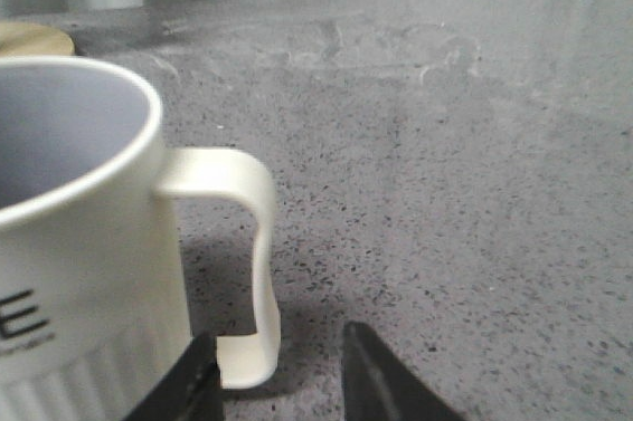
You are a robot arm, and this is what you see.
From the fingertips, the distance to the cup at (53, 311) comes to 5 cm.
